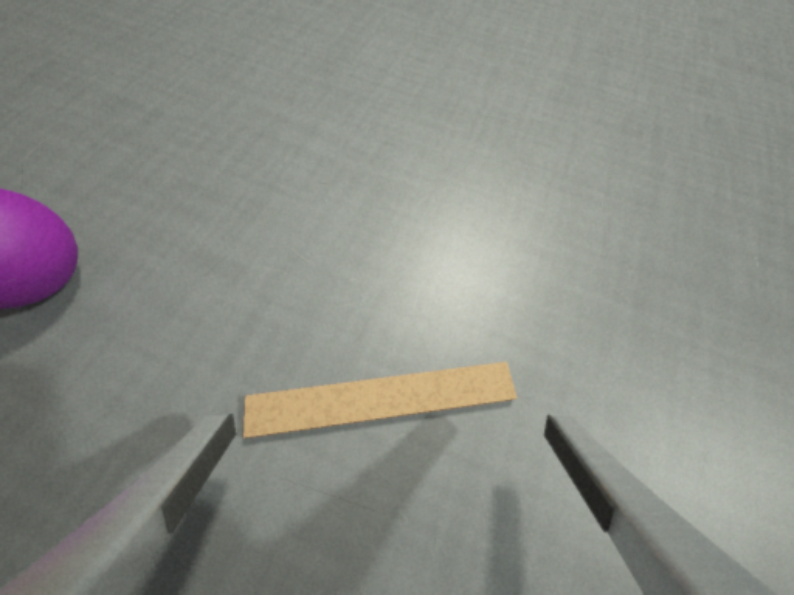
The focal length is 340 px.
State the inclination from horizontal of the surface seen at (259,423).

Around 0°.

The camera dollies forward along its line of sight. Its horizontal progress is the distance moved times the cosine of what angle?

Around 65°.

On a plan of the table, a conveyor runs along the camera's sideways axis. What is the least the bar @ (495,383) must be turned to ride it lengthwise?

Around 8°.

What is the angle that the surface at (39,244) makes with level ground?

Around 76°.

